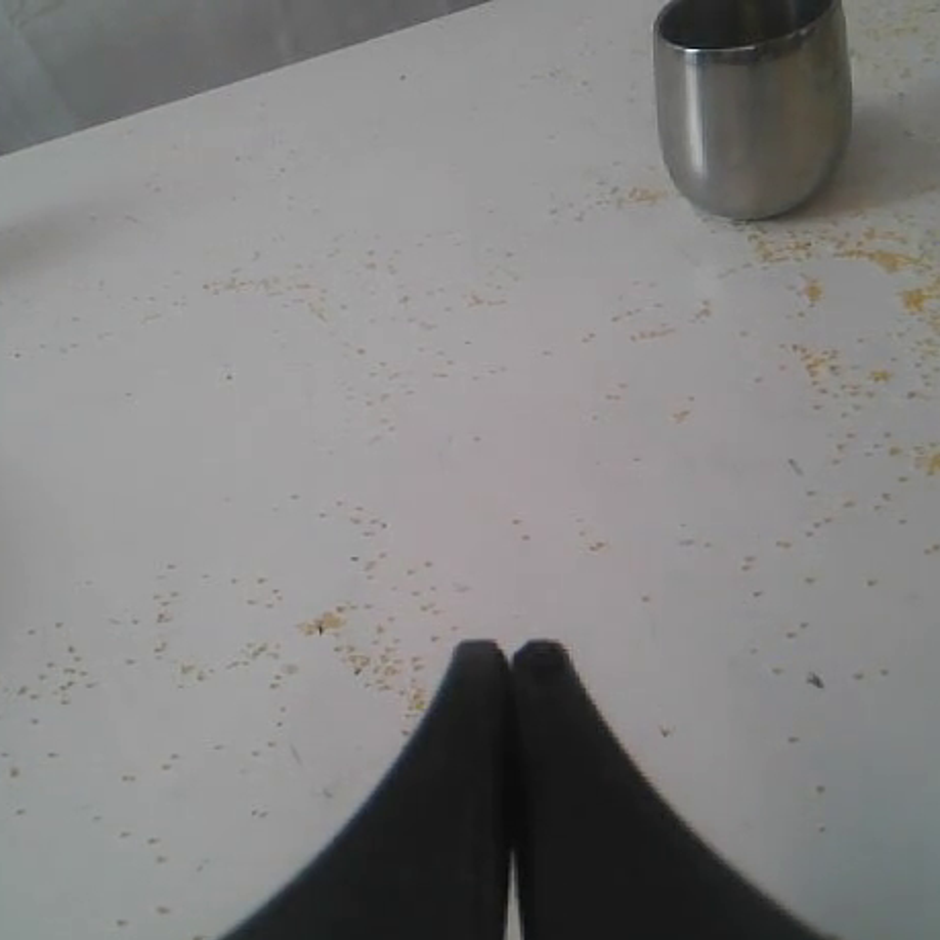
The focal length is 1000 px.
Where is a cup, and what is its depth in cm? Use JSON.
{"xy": [754, 82], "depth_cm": 35.8}
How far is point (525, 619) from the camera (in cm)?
29.0
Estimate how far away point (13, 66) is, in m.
0.73
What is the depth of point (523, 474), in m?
0.34
